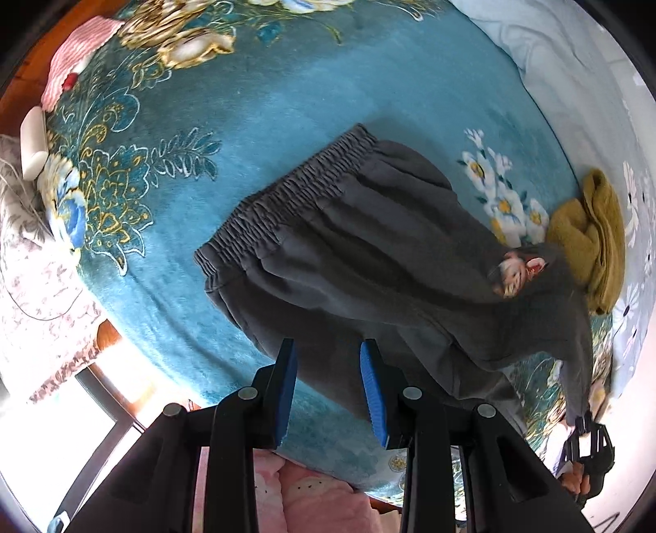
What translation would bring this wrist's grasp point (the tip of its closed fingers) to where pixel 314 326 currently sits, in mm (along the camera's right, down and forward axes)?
(-13, 10, 107)

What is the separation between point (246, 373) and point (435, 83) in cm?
43.9

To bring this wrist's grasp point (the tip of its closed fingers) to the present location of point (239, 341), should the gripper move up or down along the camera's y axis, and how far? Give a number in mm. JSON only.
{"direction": "down", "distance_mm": 35}

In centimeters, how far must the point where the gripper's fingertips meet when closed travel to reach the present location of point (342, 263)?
10.5

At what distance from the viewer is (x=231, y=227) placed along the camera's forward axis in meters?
0.211

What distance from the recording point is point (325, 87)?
8.68 inches

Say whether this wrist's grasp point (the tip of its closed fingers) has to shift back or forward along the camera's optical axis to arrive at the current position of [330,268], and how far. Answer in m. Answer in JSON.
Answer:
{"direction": "forward", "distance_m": 0.088}

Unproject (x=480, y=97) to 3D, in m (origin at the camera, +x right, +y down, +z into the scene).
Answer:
(0.212, -0.254, 0.231)

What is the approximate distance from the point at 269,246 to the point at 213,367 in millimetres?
173

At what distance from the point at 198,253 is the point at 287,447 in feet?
0.951

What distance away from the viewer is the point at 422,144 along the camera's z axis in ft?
0.801

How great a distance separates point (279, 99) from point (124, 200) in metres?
0.222

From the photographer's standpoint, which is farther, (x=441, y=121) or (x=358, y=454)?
(x=358, y=454)

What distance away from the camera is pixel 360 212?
22.9 cm

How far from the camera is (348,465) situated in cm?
32.0

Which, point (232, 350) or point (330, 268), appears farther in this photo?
point (232, 350)

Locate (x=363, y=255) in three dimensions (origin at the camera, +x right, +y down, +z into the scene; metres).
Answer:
(0.033, -0.023, 0.230)

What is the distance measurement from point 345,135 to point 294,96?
0.078 meters

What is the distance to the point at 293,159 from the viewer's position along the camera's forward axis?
0.777ft

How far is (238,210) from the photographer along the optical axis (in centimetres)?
21.8

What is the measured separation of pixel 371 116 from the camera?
9.17 inches

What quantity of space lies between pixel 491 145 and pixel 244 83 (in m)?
0.318

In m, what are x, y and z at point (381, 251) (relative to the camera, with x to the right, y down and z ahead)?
(0.051, -0.028, 0.233)

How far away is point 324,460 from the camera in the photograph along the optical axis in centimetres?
31.7
